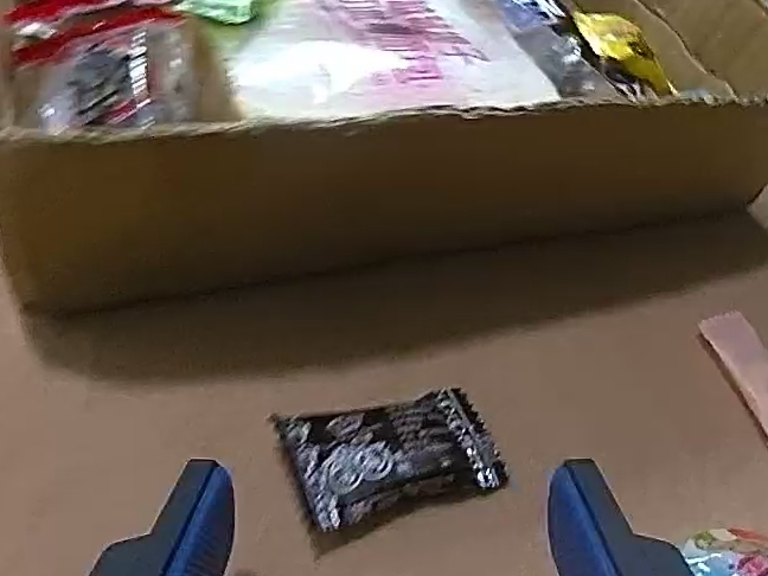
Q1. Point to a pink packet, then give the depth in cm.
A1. (756, 384), 20 cm

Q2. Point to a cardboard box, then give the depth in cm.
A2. (383, 200), 17 cm

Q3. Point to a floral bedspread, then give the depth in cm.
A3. floral bedspread not found

